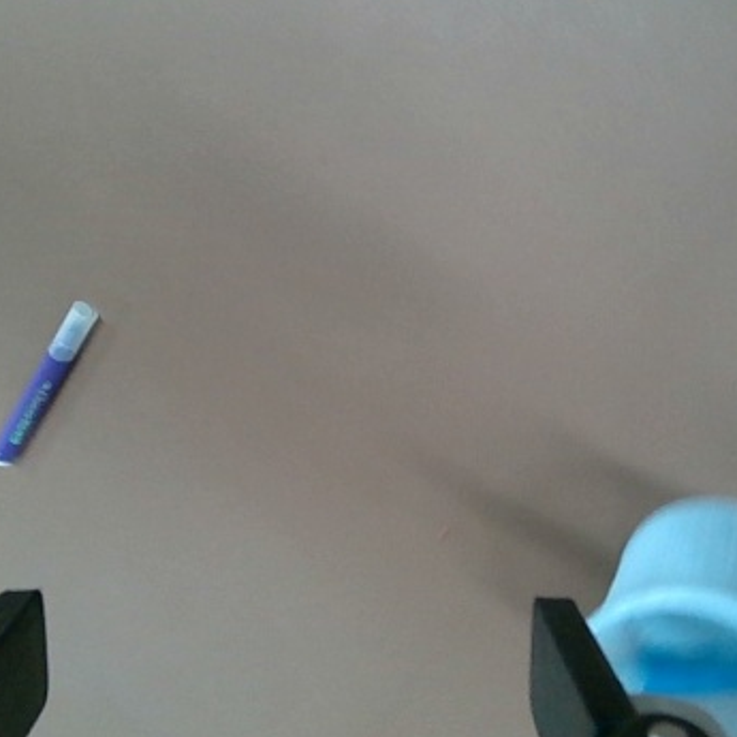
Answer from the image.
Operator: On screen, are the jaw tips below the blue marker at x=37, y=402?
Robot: yes
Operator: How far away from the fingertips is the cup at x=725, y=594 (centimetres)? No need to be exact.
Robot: roughly 16 centimetres
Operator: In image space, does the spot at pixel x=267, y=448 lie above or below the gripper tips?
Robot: above
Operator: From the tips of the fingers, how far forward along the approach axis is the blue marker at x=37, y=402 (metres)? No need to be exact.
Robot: roughly 0.34 metres
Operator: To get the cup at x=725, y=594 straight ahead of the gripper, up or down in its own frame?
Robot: down
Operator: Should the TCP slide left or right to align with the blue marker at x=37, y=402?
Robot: left
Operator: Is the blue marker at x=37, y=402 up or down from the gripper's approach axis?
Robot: down
